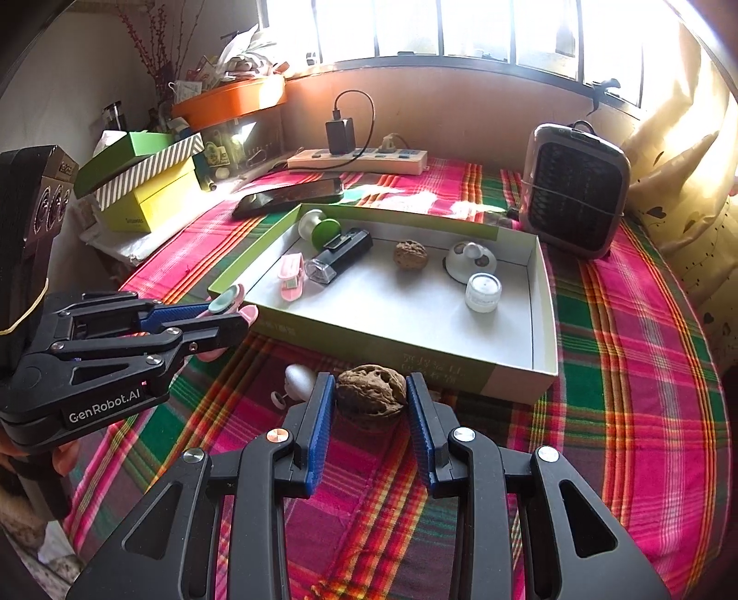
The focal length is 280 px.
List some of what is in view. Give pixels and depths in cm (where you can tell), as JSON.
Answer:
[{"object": "plaid cloth", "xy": [622, 392]}, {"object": "walnut", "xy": [371, 396], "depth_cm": 10.3}]

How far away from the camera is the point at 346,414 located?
11.0 centimetres

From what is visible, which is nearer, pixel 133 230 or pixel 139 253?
pixel 139 253

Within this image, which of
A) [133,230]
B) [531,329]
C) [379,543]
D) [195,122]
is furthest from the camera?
[195,122]

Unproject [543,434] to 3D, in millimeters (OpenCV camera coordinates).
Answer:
(106, 75, 134)

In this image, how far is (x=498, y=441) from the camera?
13.7cm

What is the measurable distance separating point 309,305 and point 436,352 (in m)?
0.117

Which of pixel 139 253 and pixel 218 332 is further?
pixel 139 253

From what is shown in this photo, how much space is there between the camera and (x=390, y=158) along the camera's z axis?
0.415m

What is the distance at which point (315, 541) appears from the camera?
0.351 ft

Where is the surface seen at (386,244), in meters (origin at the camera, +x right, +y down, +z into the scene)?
(0.020, -0.063, 0.270)

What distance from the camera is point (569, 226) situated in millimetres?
228

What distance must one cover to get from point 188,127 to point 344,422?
693 millimetres

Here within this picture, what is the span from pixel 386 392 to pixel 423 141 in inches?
22.10

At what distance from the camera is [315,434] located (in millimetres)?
80

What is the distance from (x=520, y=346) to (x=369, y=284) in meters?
0.129

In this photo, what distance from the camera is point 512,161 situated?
0.448m

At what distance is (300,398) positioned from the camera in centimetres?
15.5
